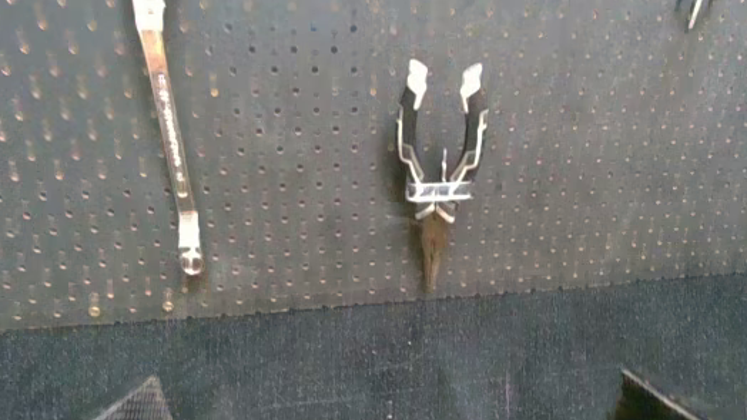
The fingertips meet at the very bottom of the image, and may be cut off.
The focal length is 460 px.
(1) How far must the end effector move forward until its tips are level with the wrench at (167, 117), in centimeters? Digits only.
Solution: 20.4
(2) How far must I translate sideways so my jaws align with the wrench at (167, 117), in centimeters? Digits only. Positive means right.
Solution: -14.2
